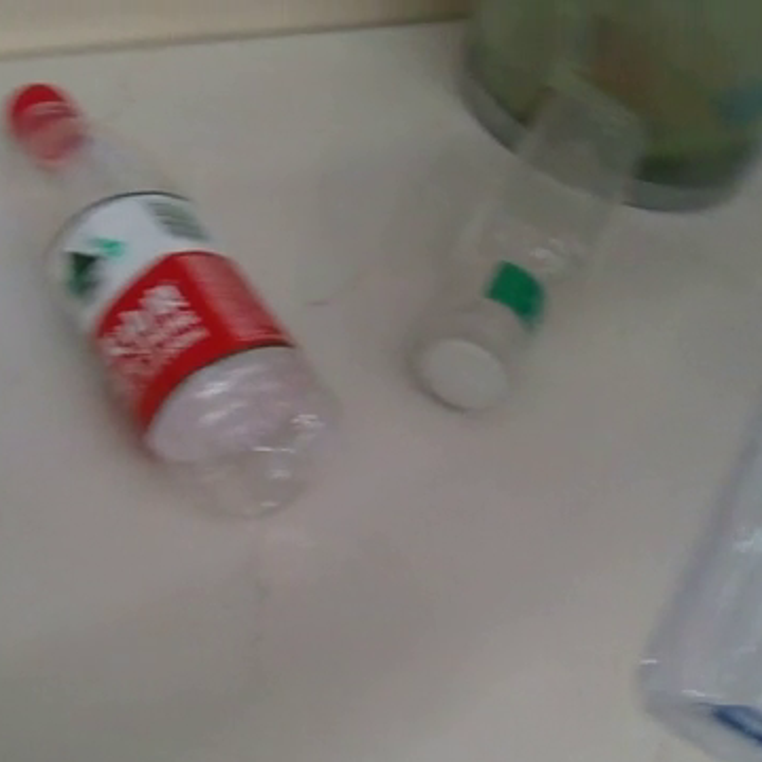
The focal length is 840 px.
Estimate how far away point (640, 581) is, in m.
0.341
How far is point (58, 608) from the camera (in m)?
0.279
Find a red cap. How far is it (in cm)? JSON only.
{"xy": [41, 119], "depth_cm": 36.4}
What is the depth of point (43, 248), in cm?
37.7
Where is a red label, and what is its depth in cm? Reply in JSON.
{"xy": [187, 312], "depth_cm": 29.3}
